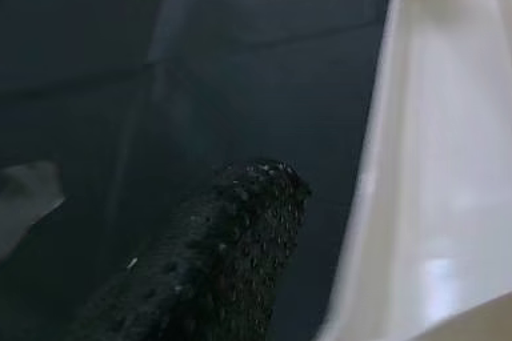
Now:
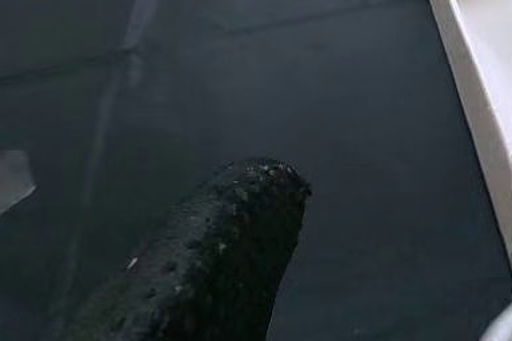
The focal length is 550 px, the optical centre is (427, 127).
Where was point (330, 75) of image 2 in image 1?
[344, 89]
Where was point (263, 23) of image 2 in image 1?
[281, 37]
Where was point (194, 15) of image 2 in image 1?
[214, 29]
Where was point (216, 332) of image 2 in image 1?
on the gripper
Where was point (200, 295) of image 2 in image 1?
on the gripper
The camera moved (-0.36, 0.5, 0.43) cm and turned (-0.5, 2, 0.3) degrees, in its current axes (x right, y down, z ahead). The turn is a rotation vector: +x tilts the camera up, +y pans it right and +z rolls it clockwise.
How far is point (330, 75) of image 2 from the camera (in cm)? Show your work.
Same point in image 1: (344, 89)
Lens distortion: small
Corrected for the turn = (344, 89) rotated by (0.5, -2, -0.3) degrees = (324, 84)
Parallax in y = 84 - 75 = 9 px, too small to triangulate
Depth by eye ≈ 27.9 cm
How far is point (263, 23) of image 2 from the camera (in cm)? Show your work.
Same point in image 1: (281, 37)
Lens distortion: small
Corrected for the turn = (281, 37) rotated by (0.5, -2, -0.3) degrees = (260, 32)
Parallax in y = 32 - 23 = 9 px, too small to triangulate
Depth by eye ≈ 33.1 cm
